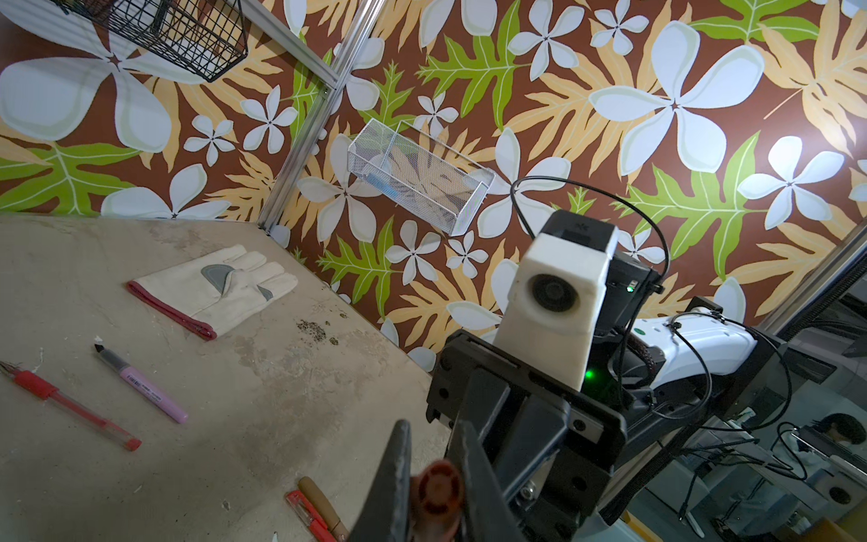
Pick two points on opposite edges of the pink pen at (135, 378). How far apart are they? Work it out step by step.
True span ~ 12.3 cm
Opposite edges: (94, 345), (186, 420)
Span in the image = sqrt((186 - 94)**2 + (420 - 345)**2) = 119 px
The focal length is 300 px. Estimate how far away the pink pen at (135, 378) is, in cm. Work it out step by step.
Distance = focal length * true span / span in the image = 300 * 12.3 / 119 = 31.0 cm
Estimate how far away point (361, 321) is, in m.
0.695
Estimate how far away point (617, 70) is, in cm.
58.6
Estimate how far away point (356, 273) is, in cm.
79.0
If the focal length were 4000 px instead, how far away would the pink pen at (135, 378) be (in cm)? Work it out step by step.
Distance = focal length * true span / span in the image = 4000 * 12.3 / 119 = 413.4 cm
